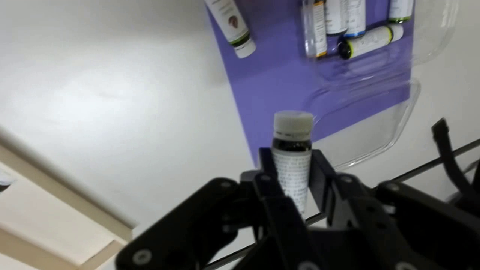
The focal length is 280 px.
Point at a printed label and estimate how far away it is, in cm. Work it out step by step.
Position in the image: (335, 19)
Edges: (325, 17), (348, 17)
Size in pixels = 348 - 325 = 23 px
True size ≈ 2.4 cm
Depth = focal length · true size / size in pixels = 280 · 2.4 / 23 = 29.2 cm
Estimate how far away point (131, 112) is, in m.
0.297
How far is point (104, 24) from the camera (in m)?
0.253
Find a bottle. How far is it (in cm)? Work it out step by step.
Position in the image: (387, 34)
Edges: (338, 52), (403, 28)
Size in pixels = √((403 - 338)² + (52 - 28)²) = 69 px
True size ≈ 8.8 cm
Depth = focal length · true size / size in pixels = 280 · 8.8 / 69 = 35.7 cm
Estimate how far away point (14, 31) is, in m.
0.235
